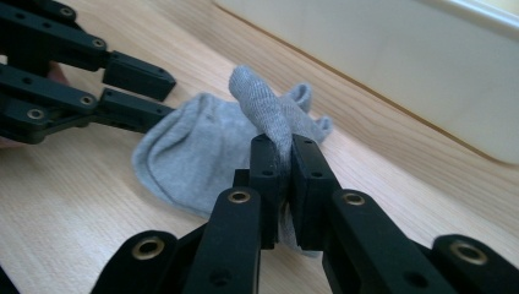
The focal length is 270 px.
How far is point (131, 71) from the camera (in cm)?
16.2
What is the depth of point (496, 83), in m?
0.13
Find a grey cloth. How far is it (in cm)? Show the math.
Location: (190, 153)
Endpoints: (155, 194), (308, 88)
Apparent size = sqrt((308 - 155)**2 + (194 - 88)**2) = 186 px
True size ~ 10.6 cm
Depth = focal length * true size / apparent size = 270 * 10.6 / 186 = 15.4 cm
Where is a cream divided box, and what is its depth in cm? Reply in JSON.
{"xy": [430, 52], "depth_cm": 14.0}
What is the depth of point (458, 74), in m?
0.14
